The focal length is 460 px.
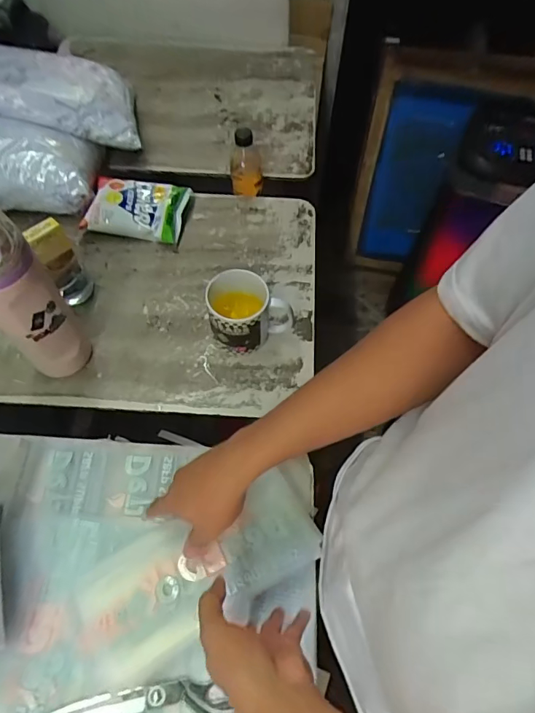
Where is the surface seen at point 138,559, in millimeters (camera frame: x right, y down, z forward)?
(-143, 225, 515)

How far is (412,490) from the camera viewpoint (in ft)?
1.012

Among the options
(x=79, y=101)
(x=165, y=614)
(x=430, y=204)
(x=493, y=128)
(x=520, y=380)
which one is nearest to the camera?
(x=520, y=380)

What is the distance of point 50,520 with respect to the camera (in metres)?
0.555

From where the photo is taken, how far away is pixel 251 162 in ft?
2.629

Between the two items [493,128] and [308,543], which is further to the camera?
[493,128]

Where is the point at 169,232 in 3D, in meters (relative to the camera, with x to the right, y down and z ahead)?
(-0.156, -0.197, 0.737)

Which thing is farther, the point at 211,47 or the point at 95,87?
the point at 211,47

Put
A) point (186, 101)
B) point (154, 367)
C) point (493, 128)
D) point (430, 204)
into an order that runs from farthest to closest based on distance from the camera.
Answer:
point (430, 204), point (493, 128), point (186, 101), point (154, 367)

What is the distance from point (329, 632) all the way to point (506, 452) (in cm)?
37.9

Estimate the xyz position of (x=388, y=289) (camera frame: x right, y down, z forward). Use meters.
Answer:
(0.455, -0.254, 1.750)

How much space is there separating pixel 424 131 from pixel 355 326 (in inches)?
25.48

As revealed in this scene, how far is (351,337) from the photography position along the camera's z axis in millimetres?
1636

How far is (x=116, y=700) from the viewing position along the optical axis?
0.473 metres

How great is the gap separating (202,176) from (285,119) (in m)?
0.202

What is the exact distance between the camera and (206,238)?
76.9cm

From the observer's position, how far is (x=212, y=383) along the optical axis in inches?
25.74

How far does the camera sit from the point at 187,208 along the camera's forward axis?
798 mm

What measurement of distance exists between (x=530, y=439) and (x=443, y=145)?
1.427 m

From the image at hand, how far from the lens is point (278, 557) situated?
0.505m

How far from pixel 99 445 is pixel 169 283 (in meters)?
0.270

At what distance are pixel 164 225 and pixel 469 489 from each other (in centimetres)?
62.2

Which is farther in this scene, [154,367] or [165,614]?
[154,367]
